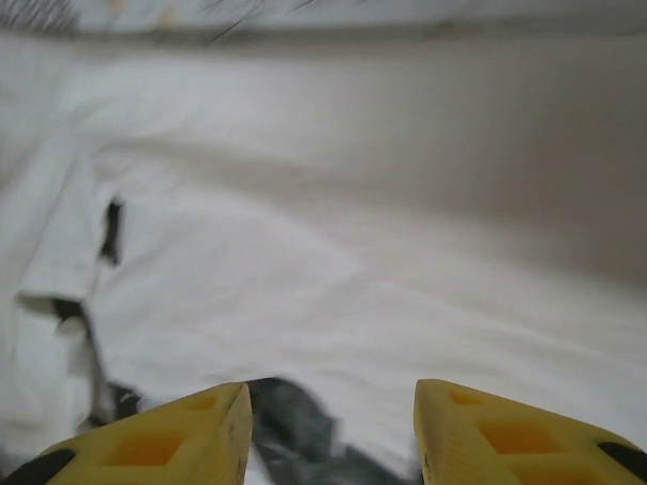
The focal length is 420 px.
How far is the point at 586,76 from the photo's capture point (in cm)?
10.9

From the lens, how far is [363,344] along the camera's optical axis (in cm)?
16.1

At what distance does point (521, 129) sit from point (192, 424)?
11.3cm

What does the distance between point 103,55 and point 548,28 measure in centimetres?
20.7

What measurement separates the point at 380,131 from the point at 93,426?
0.956ft

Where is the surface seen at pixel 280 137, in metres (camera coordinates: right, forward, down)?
(-0.017, 0.165, -0.041)

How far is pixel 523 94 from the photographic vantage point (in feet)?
0.385

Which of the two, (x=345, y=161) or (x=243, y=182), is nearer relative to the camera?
(x=345, y=161)

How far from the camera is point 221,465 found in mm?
71

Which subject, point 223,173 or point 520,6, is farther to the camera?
point 223,173

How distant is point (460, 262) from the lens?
0.136 m

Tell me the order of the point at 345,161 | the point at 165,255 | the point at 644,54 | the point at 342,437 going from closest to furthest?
the point at 644,54, the point at 345,161, the point at 342,437, the point at 165,255

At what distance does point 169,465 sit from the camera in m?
0.060

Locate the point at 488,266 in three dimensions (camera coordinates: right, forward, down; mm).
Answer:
(52, 131, 7)

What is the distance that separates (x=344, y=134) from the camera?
0.149 meters

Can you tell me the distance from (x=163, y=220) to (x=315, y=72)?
0.364ft

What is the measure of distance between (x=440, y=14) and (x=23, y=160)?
0.935ft

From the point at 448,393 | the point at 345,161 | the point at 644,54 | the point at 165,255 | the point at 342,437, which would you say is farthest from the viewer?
the point at 165,255

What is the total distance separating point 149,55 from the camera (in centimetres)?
19.6

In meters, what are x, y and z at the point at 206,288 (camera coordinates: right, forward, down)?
(-0.057, 0.204, 0.022)

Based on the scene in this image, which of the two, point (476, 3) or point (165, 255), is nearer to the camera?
point (476, 3)

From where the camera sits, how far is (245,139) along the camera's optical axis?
0.174 meters

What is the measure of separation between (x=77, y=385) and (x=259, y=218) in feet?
0.728
